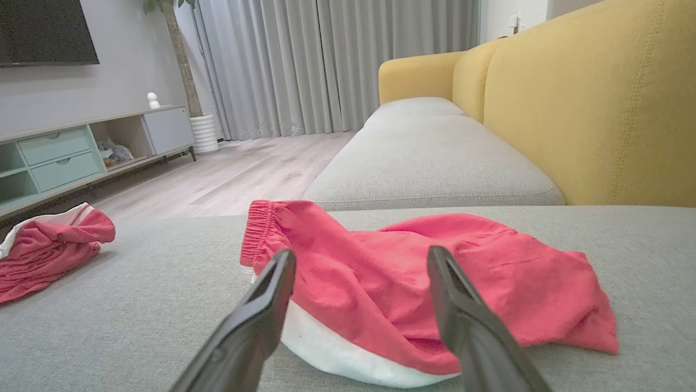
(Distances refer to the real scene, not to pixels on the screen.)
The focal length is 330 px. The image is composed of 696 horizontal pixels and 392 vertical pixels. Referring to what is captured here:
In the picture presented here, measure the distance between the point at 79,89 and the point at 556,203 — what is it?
3.039 m

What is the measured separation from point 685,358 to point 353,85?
372.8 cm

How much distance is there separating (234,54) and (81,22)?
5.147 ft

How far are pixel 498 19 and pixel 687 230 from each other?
2646mm

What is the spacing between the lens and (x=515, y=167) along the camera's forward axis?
0.713 metres

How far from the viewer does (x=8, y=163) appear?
68.93 inches

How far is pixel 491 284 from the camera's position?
8.47 inches

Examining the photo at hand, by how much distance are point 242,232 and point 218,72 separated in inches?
154.51

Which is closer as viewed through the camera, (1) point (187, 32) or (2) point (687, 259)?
(2) point (687, 259)

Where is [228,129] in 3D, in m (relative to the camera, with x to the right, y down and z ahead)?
(-1.437, -0.789, 4.057)

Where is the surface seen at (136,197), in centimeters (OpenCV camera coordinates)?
(-137.8, 1.5, 215.2)

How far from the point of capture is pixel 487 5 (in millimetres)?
2820

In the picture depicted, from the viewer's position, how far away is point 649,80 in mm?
482

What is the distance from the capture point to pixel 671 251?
0.302 metres

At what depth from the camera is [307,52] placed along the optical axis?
3648mm

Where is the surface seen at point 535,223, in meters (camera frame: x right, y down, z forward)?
(0.232, 0.033, 0.394)

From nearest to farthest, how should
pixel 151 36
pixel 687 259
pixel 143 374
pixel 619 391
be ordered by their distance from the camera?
pixel 619 391
pixel 143 374
pixel 687 259
pixel 151 36

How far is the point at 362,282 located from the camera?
22.7 centimetres

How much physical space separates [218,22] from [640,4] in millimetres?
3994

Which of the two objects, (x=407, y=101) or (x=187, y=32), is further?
(x=187, y=32)

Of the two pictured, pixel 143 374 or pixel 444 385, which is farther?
pixel 143 374

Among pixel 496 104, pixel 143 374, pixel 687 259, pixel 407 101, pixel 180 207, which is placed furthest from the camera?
pixel 407 101

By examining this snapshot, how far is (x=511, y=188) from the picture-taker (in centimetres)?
62.8
